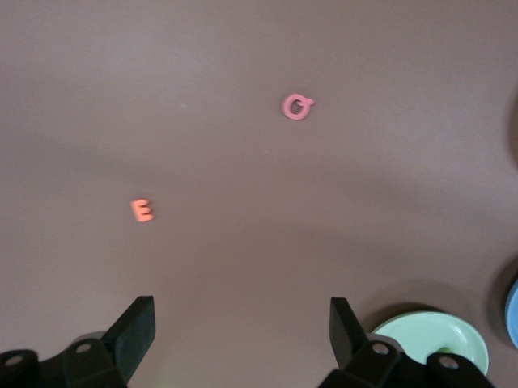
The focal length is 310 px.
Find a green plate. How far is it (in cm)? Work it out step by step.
Position in the image: (423, 333)
Endpoints: (376, 328), (485, 347)
Size in pixels = sqrt((485 - 376)**2 + (347 - 328)**2) = 111 px
Actual size ~ 16.5 cm
Depth = focal length * actual size / size in pixels = 310 * 16.5 / 111 = 46.1 cm
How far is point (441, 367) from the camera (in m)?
0.095
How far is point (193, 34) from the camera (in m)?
0.396
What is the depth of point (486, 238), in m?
0.452
